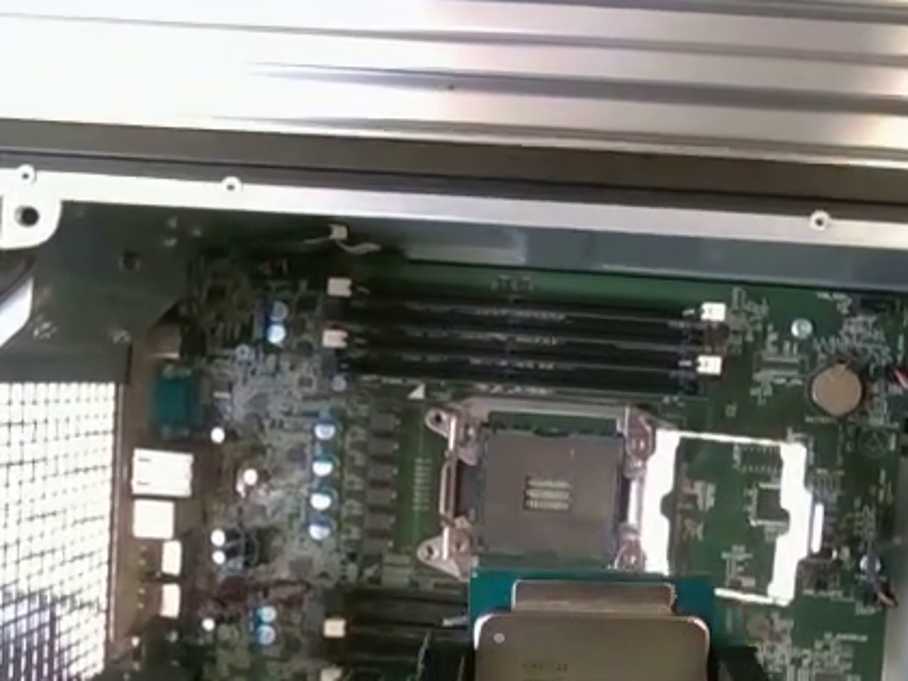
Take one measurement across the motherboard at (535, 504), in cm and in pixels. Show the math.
Physical size ≈ 28.3 cm
Opposite edges: (204, 482), (890, 528)
Apparent size = √((890 - 204)² + (528 - 482)²) = 688 px
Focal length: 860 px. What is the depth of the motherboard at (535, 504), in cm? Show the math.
Distance from the camera = focal length · physical size / apparent size = 860 · 28.3 / 688 = 35.4 cm
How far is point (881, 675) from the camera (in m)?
0.368
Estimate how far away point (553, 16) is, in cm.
36.5
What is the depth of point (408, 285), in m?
0.350
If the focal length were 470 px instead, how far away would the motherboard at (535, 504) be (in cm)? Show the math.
Distance from the camera = focal length · physical size / apparent size = 470 · 28.3 / 688 = 19.3 cm
